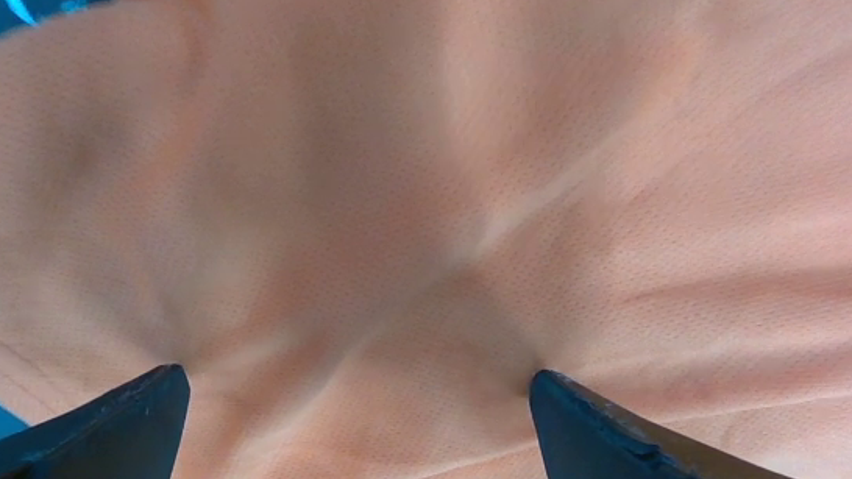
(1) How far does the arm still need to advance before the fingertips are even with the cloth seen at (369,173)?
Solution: 1.9cm
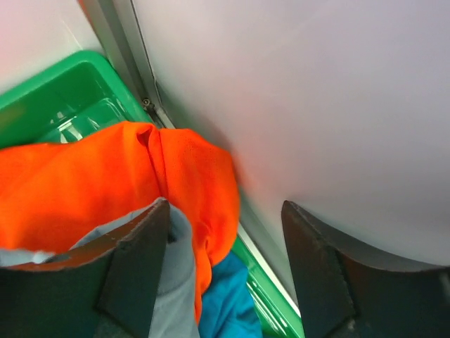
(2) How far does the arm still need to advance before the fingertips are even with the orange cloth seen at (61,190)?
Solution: 3.7cm
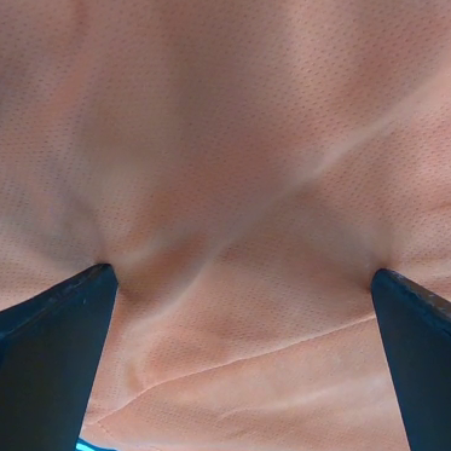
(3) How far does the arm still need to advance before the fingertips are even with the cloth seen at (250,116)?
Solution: 1.6cm
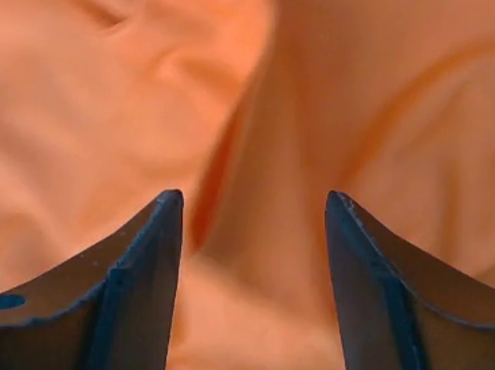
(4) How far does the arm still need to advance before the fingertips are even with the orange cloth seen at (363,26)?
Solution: 8.9cm
